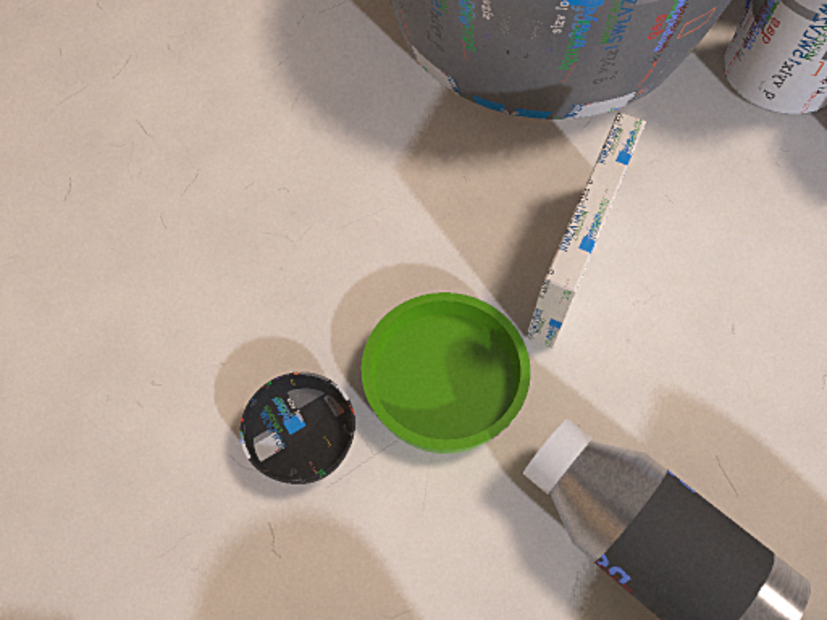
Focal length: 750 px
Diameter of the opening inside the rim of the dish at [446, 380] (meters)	0.068m
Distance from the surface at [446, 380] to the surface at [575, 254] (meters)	0.085m
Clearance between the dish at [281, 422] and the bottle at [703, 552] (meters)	0.074m
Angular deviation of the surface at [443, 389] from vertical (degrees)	90°
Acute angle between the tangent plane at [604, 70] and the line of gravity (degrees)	10°
